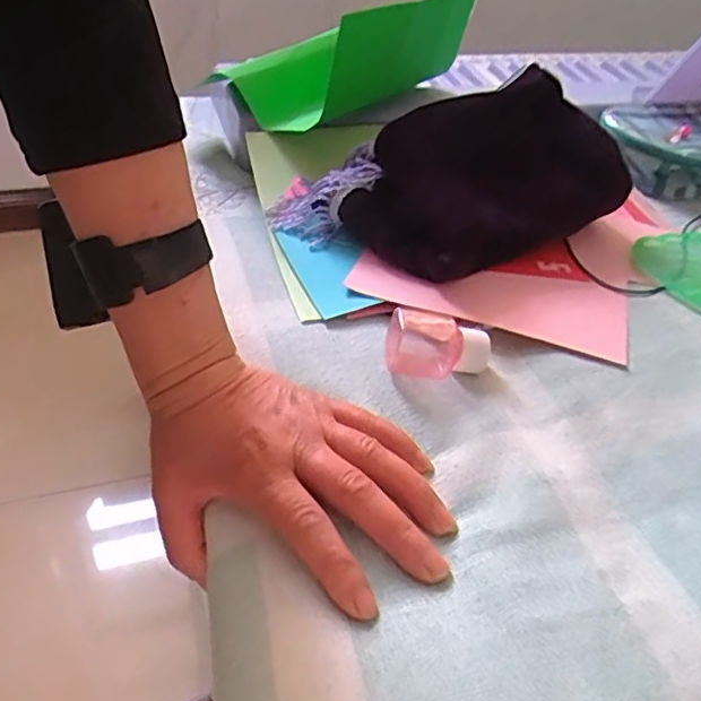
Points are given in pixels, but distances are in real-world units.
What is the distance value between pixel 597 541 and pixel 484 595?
0.063 meters

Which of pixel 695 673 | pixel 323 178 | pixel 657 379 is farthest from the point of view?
pixel 323 178

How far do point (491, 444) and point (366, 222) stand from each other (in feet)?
0.604

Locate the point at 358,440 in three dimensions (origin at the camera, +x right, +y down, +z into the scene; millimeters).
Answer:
(4, 44, 328)

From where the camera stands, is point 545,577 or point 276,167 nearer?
point 545,577

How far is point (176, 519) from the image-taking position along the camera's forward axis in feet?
1.051

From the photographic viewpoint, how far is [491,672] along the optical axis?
0.853 feet

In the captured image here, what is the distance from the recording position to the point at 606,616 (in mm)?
280

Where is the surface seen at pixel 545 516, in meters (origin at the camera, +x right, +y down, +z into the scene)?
(0.091, 0.078, 0.316)

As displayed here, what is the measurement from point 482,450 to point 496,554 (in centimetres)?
5.6

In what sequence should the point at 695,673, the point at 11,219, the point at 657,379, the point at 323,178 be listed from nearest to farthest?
the point at 695,673, the point at 657,379, the point at 323,178, the point at 11,219

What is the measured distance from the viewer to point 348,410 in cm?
34.5

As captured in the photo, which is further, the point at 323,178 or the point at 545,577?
the point at 323,178

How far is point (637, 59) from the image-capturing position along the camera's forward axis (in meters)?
0.664

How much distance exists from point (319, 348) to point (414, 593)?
0.154m

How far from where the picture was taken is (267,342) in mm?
401

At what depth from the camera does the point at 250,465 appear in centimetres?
30.7

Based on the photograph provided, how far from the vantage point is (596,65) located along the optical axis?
734 millimetres

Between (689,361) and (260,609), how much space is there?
296 millimetres

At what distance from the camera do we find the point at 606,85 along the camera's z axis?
2.313ft

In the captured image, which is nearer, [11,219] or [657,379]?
[657,379]

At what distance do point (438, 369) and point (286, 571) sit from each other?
15.2 cm

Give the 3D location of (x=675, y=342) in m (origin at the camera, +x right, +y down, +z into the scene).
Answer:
(0.207, -0.005, 0.429)
